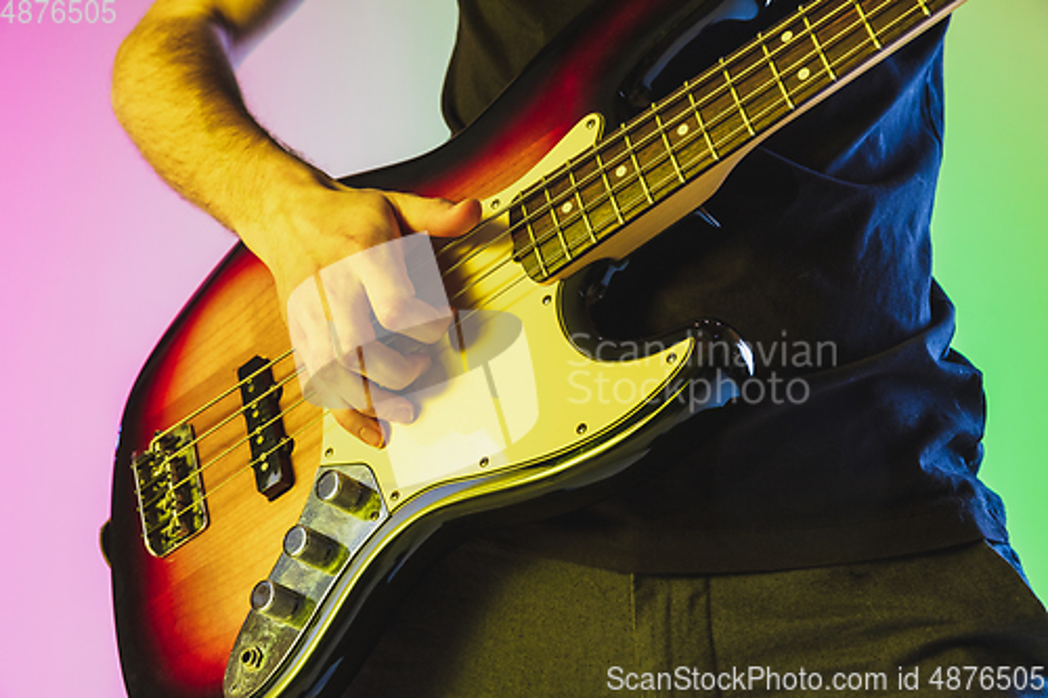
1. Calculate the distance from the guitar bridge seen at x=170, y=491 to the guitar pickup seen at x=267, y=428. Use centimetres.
Roughly 8.9 centimetres.
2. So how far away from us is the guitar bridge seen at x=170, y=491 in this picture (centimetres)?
Maybe 47.8 centimetres.
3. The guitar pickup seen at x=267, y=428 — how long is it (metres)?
It's 0.086 metres long.
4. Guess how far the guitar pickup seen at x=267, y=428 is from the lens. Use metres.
Somewhere near 0.451 metres.
